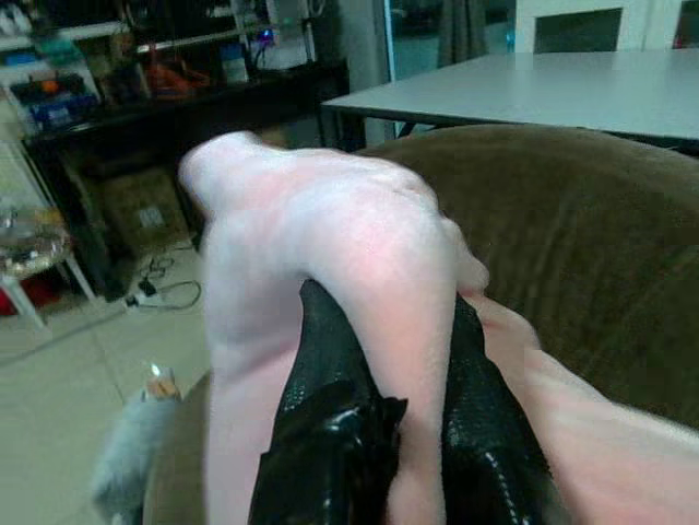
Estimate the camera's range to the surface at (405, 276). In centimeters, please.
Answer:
6.3cm
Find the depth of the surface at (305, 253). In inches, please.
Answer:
3.1in
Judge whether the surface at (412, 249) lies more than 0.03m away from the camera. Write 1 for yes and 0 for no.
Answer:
1
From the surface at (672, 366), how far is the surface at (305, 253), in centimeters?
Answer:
43.4cm
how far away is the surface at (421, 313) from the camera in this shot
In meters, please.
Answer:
0.062m
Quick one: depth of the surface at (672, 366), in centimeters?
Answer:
38.9cm
